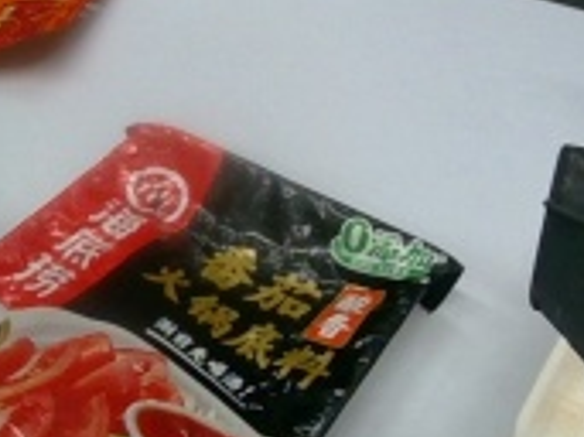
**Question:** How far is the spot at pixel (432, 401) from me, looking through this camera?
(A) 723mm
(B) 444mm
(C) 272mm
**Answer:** C

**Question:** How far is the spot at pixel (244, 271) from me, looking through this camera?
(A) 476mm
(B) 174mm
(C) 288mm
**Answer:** C

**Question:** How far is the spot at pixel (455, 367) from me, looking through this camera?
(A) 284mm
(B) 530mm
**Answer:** A

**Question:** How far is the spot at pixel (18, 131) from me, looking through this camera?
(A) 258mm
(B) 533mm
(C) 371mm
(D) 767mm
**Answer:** C

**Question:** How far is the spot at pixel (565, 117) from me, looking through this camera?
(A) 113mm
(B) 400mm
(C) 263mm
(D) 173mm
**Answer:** B

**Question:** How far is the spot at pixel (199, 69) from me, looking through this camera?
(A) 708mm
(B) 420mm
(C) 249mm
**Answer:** B

